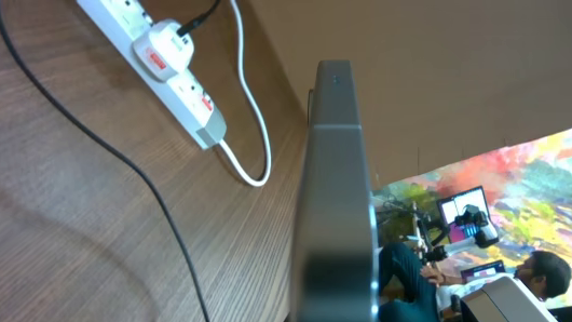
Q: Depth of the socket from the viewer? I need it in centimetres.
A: 36.1 centimeters from the camera.
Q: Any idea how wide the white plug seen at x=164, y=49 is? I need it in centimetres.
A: That'd be about 5.6 centimeters.
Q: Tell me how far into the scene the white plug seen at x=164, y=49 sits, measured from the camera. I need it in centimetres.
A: Its depth is about 36.2 centimeters.
